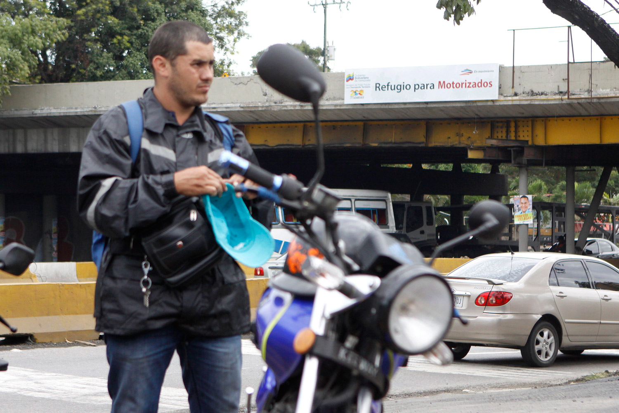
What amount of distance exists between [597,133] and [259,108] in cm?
1007

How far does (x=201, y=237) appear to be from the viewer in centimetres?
258

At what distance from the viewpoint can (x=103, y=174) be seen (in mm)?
2510

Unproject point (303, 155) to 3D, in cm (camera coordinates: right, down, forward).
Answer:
(-27, -212, 3125)

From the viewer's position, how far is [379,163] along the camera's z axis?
34844 mm

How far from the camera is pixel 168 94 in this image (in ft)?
9.09

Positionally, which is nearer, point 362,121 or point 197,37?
point 197,37

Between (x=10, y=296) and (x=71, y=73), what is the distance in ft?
84.0

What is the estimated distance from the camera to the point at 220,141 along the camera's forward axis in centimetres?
285

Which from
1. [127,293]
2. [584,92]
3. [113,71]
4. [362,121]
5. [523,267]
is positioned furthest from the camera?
[113,71]

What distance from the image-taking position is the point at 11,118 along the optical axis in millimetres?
24625

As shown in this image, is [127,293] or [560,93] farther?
[560,93]

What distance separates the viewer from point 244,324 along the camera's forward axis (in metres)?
2.78

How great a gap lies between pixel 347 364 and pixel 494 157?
73.2 ft

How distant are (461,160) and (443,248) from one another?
31416mm

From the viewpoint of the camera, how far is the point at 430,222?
33.4 metres

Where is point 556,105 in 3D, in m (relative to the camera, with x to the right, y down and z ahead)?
(6.97, -2.84, 21.05)

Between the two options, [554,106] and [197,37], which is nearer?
[197,37]

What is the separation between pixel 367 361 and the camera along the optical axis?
6.59 feet

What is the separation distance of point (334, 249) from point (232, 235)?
695mm

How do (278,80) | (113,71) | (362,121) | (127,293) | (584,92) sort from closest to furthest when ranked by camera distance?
(278,80)
(127,293)
(584,92)
(362,121)
(113,71)

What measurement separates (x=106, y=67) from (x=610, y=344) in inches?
1052

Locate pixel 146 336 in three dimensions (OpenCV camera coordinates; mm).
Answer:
(-564, 451, 2582)
